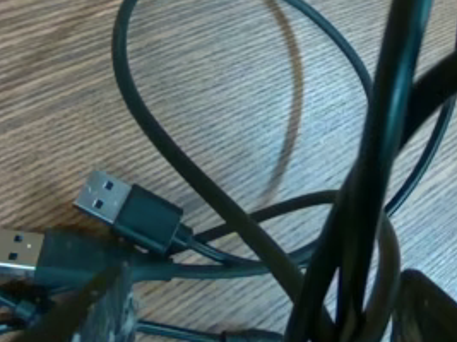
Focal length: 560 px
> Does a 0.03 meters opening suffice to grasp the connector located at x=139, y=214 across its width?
yes
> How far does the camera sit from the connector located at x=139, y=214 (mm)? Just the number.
165
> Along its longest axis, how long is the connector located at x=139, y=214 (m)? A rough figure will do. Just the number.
0.04
